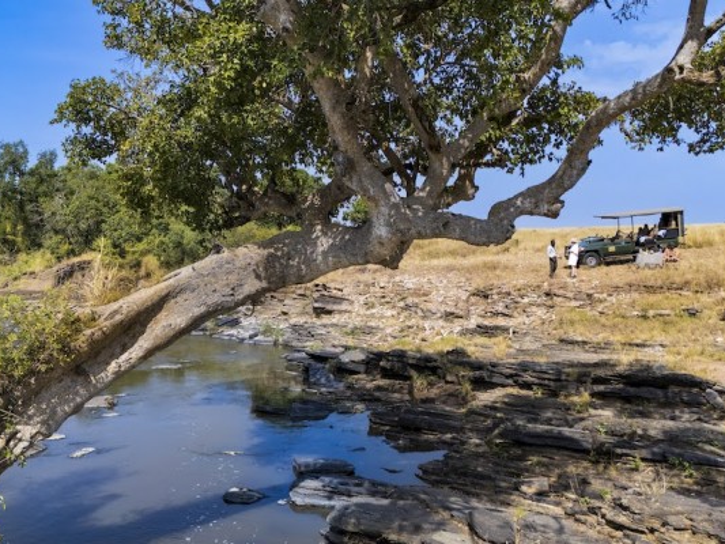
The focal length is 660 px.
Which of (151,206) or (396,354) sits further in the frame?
(396,354)

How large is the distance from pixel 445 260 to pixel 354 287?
815 centimetres

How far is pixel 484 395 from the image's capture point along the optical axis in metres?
20.9

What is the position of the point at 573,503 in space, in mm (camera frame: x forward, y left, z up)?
(11591, -3766, -4145)

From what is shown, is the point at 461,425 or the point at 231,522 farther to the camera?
the point at 461,425

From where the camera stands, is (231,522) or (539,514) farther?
(231,522)

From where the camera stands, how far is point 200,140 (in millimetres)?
11523

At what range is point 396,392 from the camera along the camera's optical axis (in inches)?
927

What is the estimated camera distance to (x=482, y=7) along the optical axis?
10.6 metres

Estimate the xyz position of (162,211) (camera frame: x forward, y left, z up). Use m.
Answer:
(14.20, 4.20, 1.28)

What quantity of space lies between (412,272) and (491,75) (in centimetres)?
3380

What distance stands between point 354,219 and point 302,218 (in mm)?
6663

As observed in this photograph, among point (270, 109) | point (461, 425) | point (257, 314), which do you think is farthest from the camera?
point (257, 314)

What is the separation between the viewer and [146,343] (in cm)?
1117

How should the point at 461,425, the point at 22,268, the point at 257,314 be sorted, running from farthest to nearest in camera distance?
the point at 257,314 > the point at 461,425 > the point at 22,268

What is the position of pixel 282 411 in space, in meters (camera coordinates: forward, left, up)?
(21.74, 2.60, -4.55)

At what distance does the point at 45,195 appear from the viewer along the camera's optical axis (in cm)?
7698

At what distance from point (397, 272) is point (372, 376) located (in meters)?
21.1

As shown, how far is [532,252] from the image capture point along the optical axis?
47.9 m

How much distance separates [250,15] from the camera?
1168cm

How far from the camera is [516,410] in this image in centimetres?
1861

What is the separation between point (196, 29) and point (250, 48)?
199 cm

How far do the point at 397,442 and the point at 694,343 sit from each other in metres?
14.5
